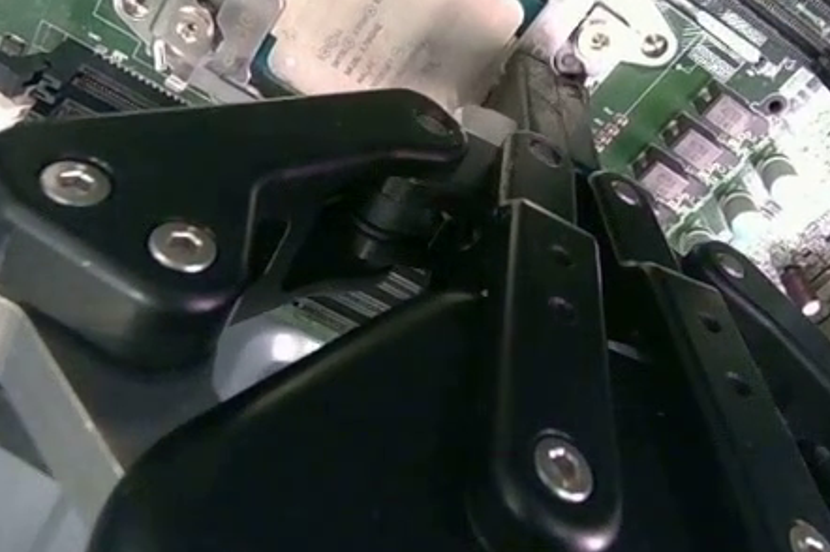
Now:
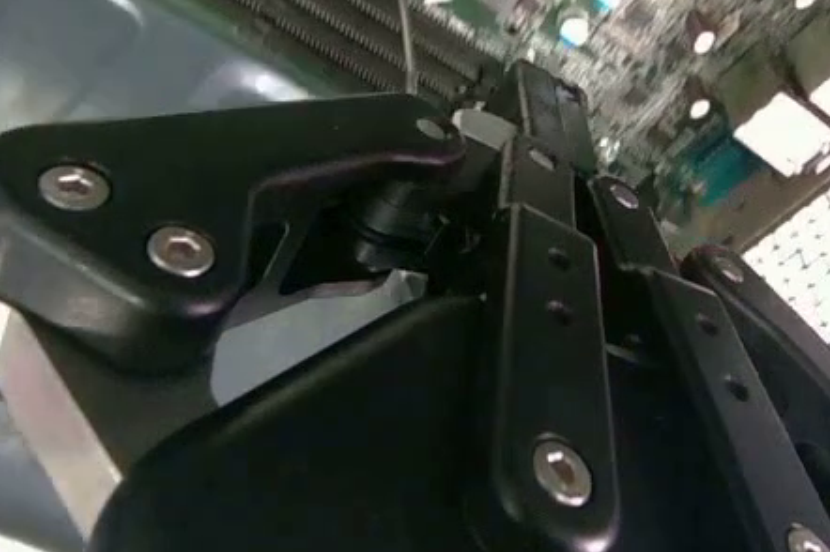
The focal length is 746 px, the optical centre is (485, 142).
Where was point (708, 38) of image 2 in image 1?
[815, 306]
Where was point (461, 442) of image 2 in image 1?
on the gripper
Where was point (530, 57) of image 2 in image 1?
hidden
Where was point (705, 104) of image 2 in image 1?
hidden
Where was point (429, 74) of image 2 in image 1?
hidden
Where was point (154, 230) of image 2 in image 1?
on the gripper
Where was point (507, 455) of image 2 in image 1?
on the gripper
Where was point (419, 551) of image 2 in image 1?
on the gripper
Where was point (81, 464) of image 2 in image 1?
on the gripper
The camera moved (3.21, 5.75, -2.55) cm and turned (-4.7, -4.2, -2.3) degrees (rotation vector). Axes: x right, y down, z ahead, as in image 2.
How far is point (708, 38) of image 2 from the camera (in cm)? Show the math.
Match in image 1: (815, 306)
Lens distortion: small
Without the rotation = (815, 306) rotated by (4.7, 4.2, 2.3) degrees = (871, 262)
Shift in y = 262 - 38 = 224 px
Pixels from centre = 262 - 142 = 120 px
Depth = (focal length * move down - pixels from centre * move ahead) / shift = (746 * 5.75 - 120 * (-2.55)) / 224 = (4289.5 - (-306)) / 224 = 4595.5 / 224 = 20.5 cm
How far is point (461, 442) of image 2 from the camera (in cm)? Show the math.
Match in image 1: it moves with the camera, so can't triangulate
Depth ~ 6.9 cm
